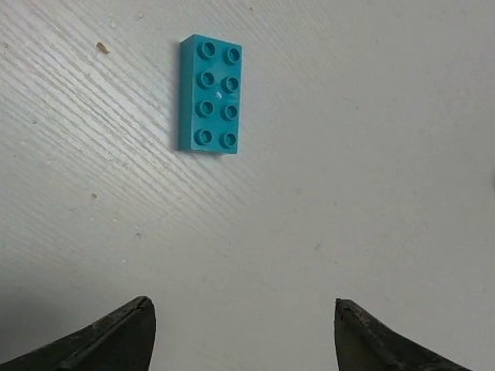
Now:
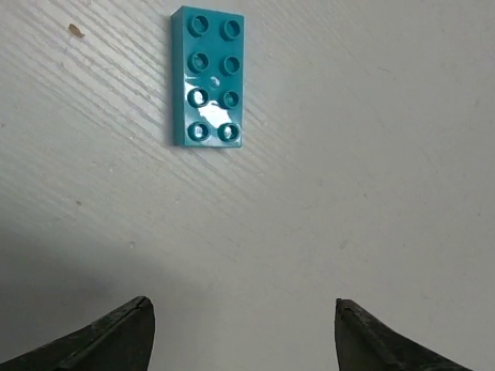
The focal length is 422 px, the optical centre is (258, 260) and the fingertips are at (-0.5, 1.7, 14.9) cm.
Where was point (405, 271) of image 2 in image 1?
[369, 274]
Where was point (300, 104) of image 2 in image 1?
[282, 123]
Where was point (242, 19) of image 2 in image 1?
[240, 48]
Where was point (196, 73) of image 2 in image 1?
[203, 88]
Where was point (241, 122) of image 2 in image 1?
[237, 132]
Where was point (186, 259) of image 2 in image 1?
[184, 253]
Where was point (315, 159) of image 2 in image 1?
[295, 171]
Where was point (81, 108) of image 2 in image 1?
[102, 113]
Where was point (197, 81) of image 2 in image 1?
[204, 95]
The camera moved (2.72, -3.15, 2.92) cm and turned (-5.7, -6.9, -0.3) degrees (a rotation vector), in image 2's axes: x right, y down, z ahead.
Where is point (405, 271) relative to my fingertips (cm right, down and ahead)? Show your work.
Same point in image 1: (369, 274)
Lens distortion: small
Corrected for the turn = (369, 274) rotated by (5.7, 6.9, 0.3) degrees = (426, 232)
Disparity in y = 232 − 271 = -39 px
Pixels from centre = 232 − 260 = -28 px
Depth = (focal length × move down − pixels from centre × move ahead) ÷ disparity = (422 × (-3.15) − (-28) × 2.92) ÷ (-39) = (-1329.3 − (-81.76)) ÷ (-39) = -1247.54 ÷ (-39) = 32.0 cm
Right of the camera = (x − centre x) × depth ÷ focal length = (405 − 258) × 32.0 ÷ 422 = 11.1 cm
Down from the camera = (y − centre y) × depth ÷ focal length = (271 − 260) × 32.0 ÷ 422 = 0.8 cm
From the fingertips = (right, down, depth) − fingertips = (11.1, 0.8, 32.0) − (-0.5, 1.7, 14.9) = (11.6, -0.9, 17.1) cm
Between the fingers? no
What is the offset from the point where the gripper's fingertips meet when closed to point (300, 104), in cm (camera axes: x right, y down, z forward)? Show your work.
Same point in image 1: (282, 123)
Lens distortion: small
Corrected for the turn = (282, 123) rotated by (5.7, 6.9, 0.3) degrees = (336, 73)
Disparity in x = 336 − 300 = 36 px
Pixels from centre = 336 − 258 = 78 px
Depth = (focal length × move right − pixels from centre × move ahead) ÷ disparity = (422 × 2.72 − 78 × 2.92) ÷ 36 = (1147.84 − 227.76) ÷ 36 = 920.08 ÷ 36 = 25.6 cm
Right of the camera = (x − centre x) × depth ÷ focal length = (300 − 258) × 25.6 ÷ 422 = 2.5 cm
Down from the camera = (y − centre y) × depth ÷ focal length = (104 − 260) × 25.6 ÷ 422 = -9.5 cm
From the fingertips = (right, down, depth) − fingertips = (2.5, -9.5, 25.6) − (-0.5, 1.7, 14.9) = (3.0, -11.2, 10.7) cm
Between the fingers? no
